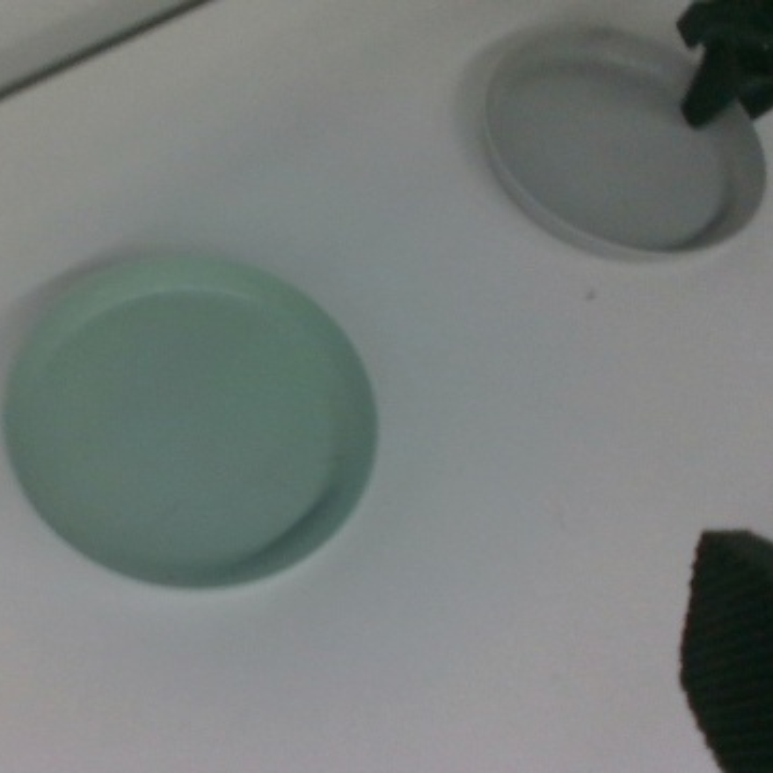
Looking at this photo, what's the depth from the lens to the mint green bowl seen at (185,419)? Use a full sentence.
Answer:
The z-distance from the camera to the mint green bowl seen at (185,419) is 50.2 cm.
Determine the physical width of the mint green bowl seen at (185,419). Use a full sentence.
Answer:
The mint green bowl seen at (185,419) is roughly 18.9 cm across.
